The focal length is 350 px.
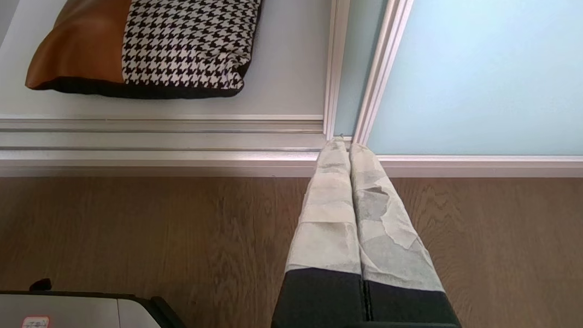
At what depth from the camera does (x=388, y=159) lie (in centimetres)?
70.3

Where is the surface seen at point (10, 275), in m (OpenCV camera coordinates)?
(-0.547, 0.219, 0.720)

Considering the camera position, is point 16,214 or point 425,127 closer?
point 425,127

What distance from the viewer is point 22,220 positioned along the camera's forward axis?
76.4 centimetres

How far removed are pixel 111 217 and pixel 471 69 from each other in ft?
2.370

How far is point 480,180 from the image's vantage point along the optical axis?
0.751 meters

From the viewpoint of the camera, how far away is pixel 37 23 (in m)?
0.864

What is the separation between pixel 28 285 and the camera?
28.01 inches

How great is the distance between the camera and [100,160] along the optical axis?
737 millimetres

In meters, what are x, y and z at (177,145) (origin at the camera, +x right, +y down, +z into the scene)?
(-0.230, -0.037, 0.739)

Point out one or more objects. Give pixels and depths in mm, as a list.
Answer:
- sliding wardrobe door (509, 60): 422 mm

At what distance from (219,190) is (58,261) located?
342mm

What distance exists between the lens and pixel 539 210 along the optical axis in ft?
2.367

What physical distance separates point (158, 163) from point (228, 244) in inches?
8.55

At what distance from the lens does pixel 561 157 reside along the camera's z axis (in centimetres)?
67.3

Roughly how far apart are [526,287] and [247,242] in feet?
1.869

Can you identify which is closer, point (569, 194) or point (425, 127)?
point (425, 127)
